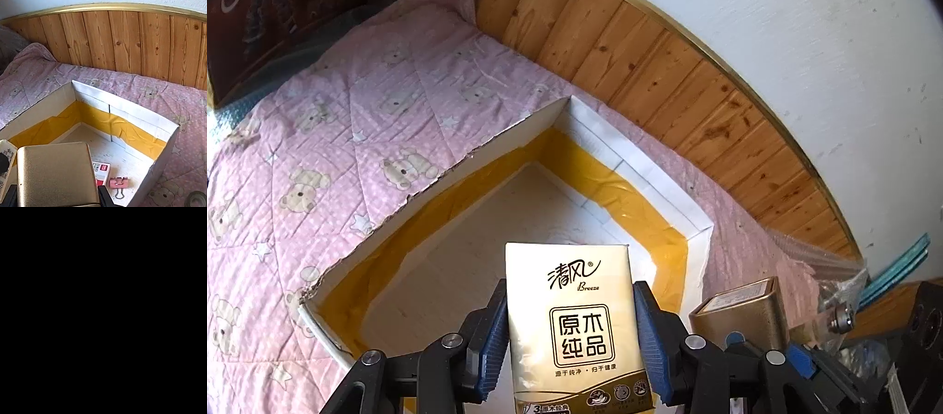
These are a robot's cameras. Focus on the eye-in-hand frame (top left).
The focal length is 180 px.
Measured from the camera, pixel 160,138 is 28.2cm away.
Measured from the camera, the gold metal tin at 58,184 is 8.9cm away.
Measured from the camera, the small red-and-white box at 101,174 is 30.6cm away.
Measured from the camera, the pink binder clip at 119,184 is 29.8cm away.
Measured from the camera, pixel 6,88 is 59.2cm away.
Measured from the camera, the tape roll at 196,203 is 25.8cm away.
